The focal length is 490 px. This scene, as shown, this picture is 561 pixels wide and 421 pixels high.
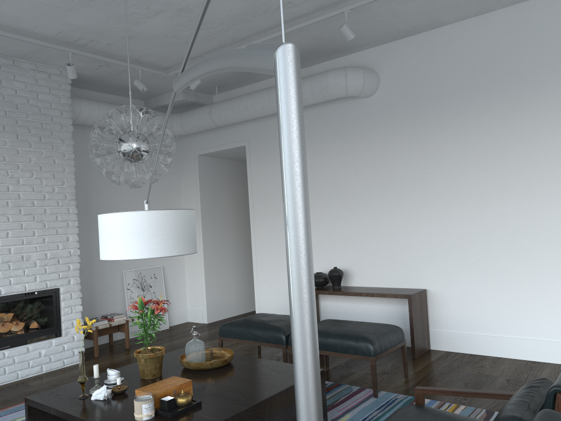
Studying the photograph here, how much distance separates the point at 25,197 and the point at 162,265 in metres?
2.39

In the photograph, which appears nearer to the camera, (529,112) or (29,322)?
(529,112)

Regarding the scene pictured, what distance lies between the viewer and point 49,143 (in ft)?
16.9

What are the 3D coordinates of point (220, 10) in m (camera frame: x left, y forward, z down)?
(0.51, 4.16, -1.71)

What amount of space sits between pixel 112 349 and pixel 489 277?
4.29m

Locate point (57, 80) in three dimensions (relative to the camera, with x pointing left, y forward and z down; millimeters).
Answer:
(2419, 5277, -1407)

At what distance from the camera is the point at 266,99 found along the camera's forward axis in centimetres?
567

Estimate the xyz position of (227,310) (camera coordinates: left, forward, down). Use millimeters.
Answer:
(799, 7339, 1510)

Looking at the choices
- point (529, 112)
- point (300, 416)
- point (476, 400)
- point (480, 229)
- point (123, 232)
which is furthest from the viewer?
point (480, 229)

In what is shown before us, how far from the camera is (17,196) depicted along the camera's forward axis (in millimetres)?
4860

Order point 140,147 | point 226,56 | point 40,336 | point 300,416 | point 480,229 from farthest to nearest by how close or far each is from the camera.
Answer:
1. point 40,336
2. point 480,229
3. point 140,147
4. point 226,56
5. point 300,416

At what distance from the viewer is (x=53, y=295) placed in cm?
509

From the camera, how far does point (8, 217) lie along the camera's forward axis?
4.80m

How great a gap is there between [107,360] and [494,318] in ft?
13.2

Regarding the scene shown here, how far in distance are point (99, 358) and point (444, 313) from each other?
3.74 meters

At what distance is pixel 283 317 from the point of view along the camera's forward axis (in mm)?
4666

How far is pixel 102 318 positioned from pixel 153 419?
369 centimetres

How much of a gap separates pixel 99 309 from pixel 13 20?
3512 mm

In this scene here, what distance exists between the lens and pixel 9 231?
479cm

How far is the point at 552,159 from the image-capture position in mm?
4253

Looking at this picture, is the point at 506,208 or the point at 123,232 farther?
the point at 506,208

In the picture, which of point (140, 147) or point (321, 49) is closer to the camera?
point (140, 147)

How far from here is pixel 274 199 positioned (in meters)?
6.19
